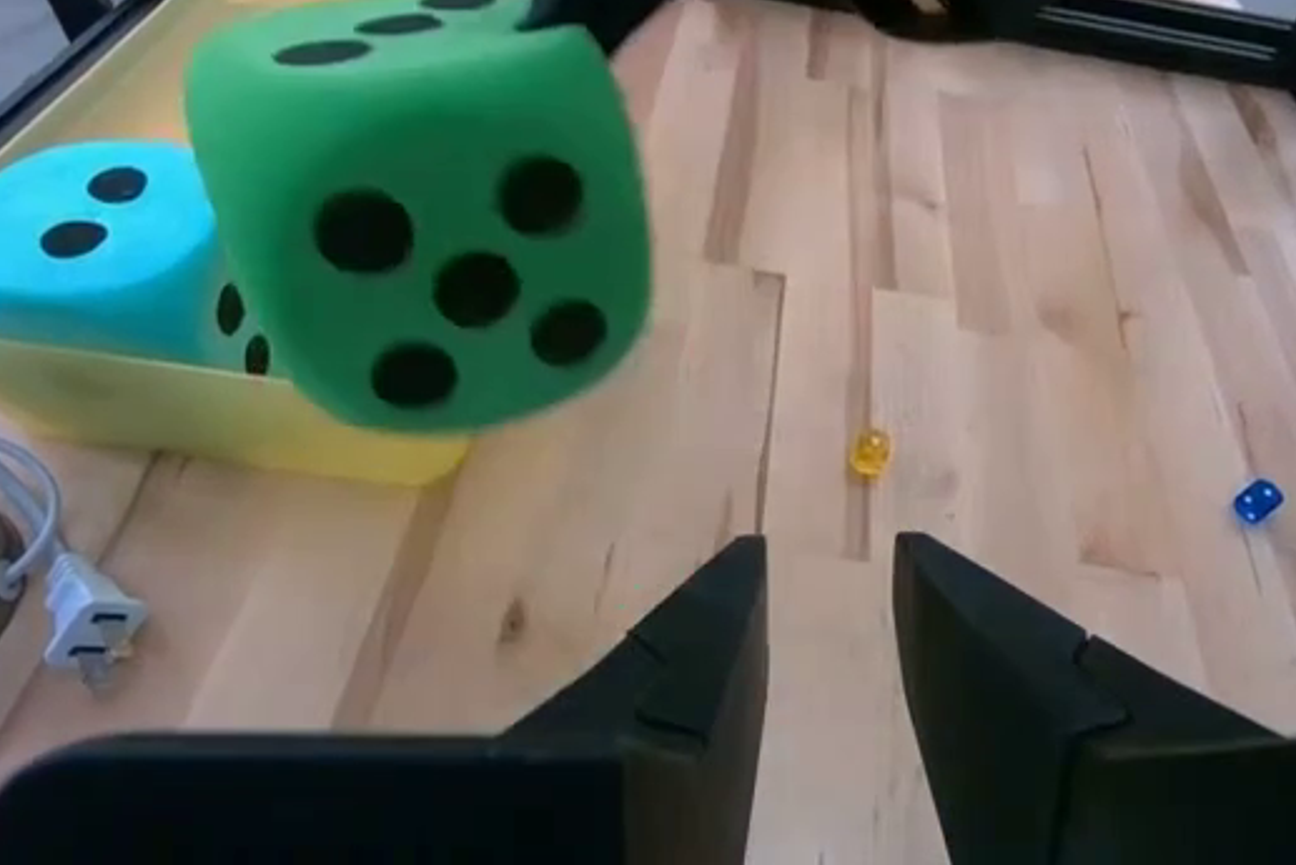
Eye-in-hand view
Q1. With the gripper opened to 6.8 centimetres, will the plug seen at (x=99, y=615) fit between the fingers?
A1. yes

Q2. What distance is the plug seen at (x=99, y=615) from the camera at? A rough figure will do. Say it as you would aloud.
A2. twenty-five centimetres

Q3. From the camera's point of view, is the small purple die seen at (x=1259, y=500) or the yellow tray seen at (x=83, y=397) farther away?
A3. the small purple die

